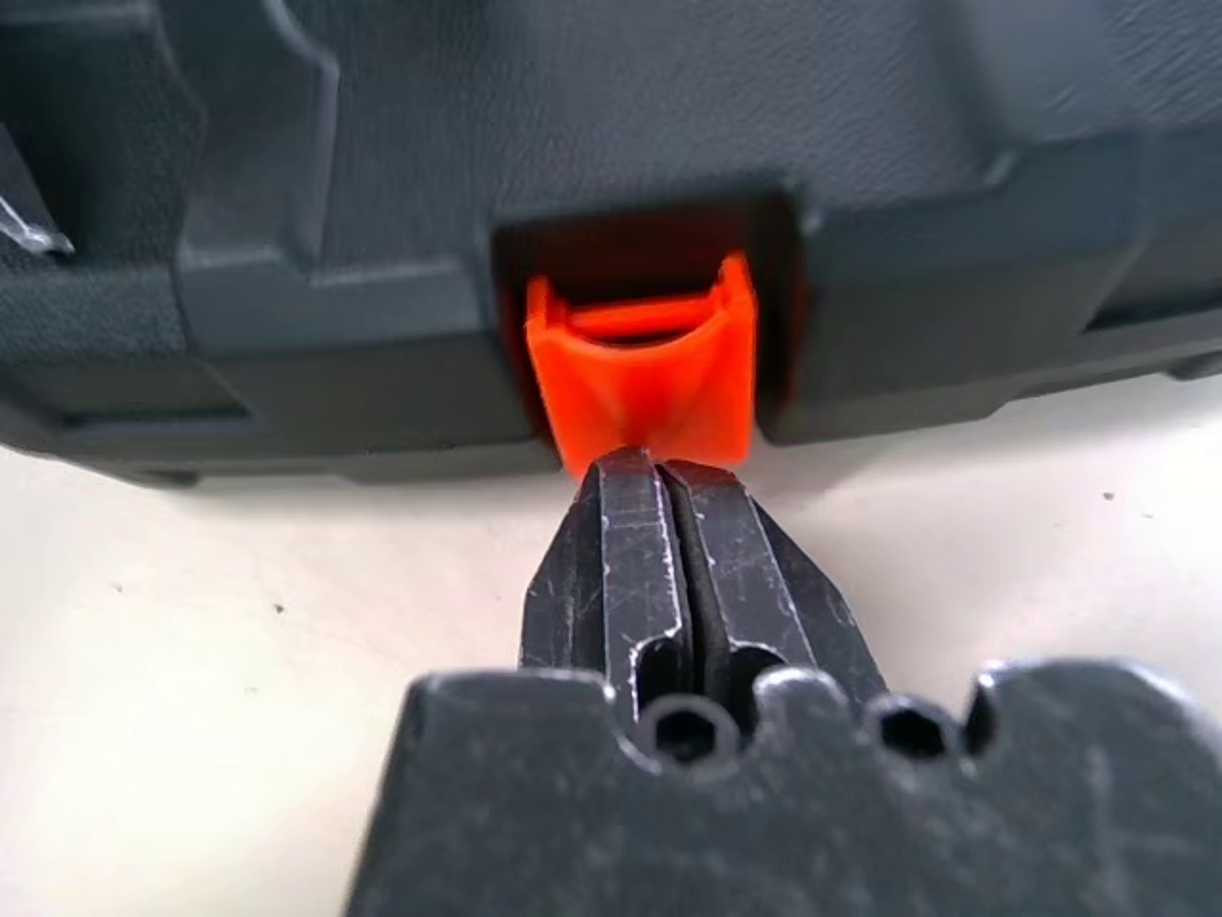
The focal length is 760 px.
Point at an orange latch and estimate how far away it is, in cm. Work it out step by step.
Location: (642, 369)
Opposite edges: (537, 383), (755, 357)
Size in the image = √((755 − 537)² + (383 − 357)²) = 220 px
Physical size ≈ 2.6 cm
Distance from the camera = focal length × physical size / size in the image = 760 × 2.6 / 220 = 9.0 cm
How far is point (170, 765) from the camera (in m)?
0.122
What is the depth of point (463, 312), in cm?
8.3
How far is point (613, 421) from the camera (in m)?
0.091
